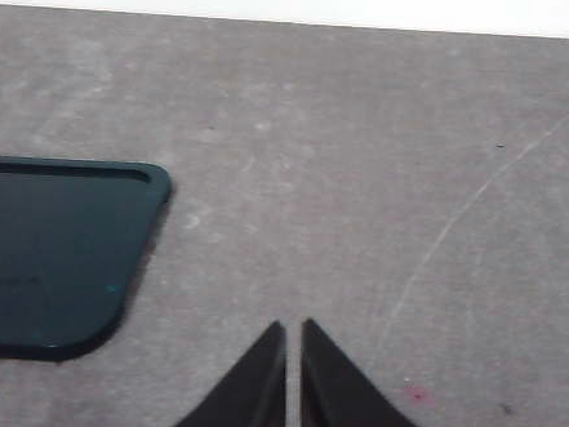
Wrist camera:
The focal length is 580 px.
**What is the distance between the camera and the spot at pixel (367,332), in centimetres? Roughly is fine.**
From where the picture was taken, the spot at pixel (367,332) is about 28 centimetres away.

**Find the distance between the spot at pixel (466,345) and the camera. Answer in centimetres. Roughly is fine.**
Relative to the camera, the spot at pixel (466,345) sits at a depth of 28 centimetres.

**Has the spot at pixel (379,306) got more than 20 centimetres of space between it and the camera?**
Yes.

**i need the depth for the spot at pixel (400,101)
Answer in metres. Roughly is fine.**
Seen from the camera, the spot at pixel (400,101) lies at a depth of 0.52 metres.

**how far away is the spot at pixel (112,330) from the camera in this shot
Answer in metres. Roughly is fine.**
From the lens, the spot at pixel (112,330) is about 0.28 metres away.

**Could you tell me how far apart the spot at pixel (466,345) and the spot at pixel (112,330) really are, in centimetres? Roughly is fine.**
The direct distance between the spot at pixel (466,345) and the spot at pixel (112,330) works out to 17 centimetres.

